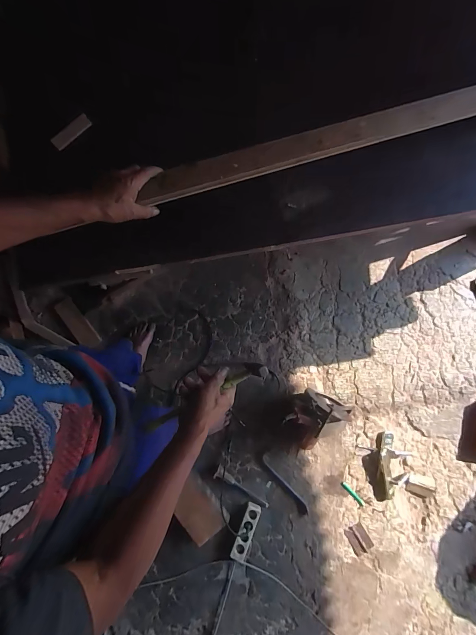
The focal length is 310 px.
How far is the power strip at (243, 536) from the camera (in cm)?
120.7
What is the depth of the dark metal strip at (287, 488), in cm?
124.8
